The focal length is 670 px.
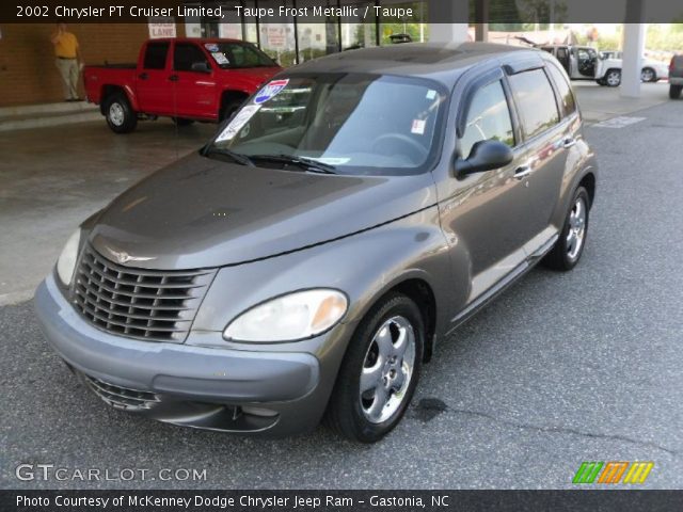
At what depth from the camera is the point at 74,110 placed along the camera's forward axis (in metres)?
16.5

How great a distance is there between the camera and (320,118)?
3.91 metres

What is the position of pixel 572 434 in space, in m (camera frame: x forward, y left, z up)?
(3.21, -1.12, -0.86)

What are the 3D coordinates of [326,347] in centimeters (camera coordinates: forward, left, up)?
(269, 6, -37)

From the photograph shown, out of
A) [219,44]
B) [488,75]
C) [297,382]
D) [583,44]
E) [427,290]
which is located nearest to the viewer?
[297,382]

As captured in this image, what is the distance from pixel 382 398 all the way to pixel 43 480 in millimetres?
1550

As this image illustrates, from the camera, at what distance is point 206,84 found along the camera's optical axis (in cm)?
1188

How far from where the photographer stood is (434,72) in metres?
3.89

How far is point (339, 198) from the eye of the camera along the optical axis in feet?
10.3

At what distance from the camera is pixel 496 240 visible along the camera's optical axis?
13.1ft

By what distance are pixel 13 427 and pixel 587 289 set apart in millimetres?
3947

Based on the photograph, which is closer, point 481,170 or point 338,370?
point 338,370

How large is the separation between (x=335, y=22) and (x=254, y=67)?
36.3ft

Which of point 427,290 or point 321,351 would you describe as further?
point 427,290

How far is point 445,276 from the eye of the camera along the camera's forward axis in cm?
340

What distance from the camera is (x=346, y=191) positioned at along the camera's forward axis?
3225 millimetres

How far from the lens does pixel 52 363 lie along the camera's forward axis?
3.95m

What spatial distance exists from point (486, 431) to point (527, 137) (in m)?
2.08

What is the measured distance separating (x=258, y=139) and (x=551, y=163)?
209 centimetres

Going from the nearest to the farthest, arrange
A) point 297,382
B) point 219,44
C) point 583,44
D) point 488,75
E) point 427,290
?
1. point 297,382
2. point 427,290
3. point 488,75
4. point 219,44
5. point 583,44

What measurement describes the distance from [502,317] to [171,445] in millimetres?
2432

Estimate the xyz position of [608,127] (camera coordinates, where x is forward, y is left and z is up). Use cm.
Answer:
(1405, -564, 272)
